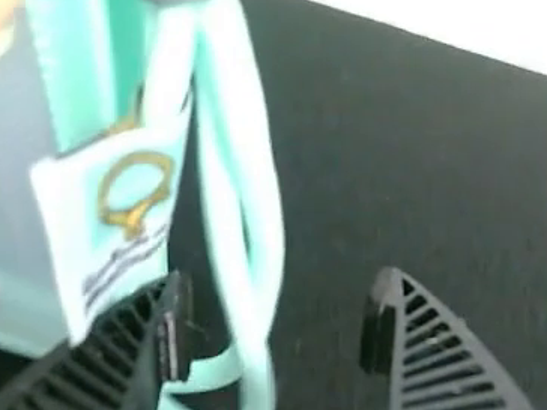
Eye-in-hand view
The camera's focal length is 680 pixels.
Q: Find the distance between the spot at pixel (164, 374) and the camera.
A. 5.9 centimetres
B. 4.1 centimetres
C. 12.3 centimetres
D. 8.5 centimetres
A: C
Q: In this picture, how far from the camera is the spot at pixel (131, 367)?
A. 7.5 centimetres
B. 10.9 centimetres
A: B
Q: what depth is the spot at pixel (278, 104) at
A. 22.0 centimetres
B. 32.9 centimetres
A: B
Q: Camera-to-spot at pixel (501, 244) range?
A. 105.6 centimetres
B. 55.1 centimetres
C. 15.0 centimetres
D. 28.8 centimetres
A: D
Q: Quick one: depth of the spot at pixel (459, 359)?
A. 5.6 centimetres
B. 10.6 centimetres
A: B
